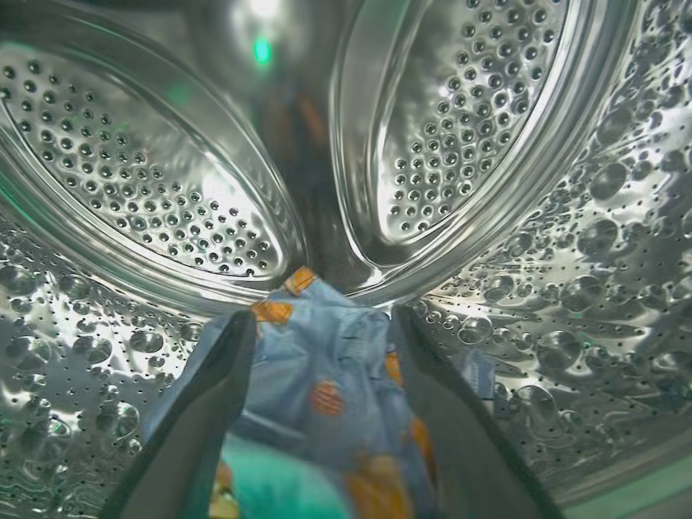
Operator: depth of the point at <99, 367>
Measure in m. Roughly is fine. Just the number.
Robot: 0.24
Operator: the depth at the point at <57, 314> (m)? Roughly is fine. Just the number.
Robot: 0.24
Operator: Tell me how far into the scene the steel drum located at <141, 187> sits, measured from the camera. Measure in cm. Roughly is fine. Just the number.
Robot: 30
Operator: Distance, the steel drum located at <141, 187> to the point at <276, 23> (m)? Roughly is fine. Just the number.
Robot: 0.17
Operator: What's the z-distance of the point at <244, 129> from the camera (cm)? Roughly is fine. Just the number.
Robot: 29
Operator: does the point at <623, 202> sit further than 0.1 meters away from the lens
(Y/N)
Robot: Y.
